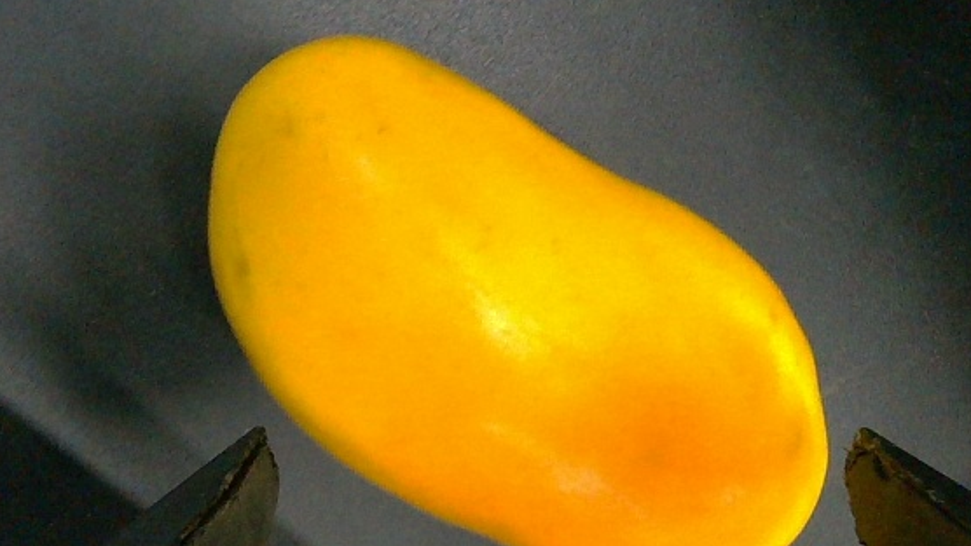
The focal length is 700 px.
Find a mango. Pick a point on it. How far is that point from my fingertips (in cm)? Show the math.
Where the fingertips would meet: at (544, 447), depth ≈ 10.0 cm
Mango: at (502, 327), depth ≈ 8.3 cm
Forward = object depth - fingertip depth = 8.3 - 10.0 = -1.7 cm
Right of the fingertips ≈ -0.6 cm
Down from the fingertips ≈ -1.8 cm
Total distance = sqrt(forward^2 + right^2 + down^2) = sqrt((-1.7)^2 + (-0.6)^2 + (-1.8)^2) = 2.5 cm
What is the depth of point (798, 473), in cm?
10.1
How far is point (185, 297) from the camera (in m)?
0.12
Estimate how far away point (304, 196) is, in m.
0.08
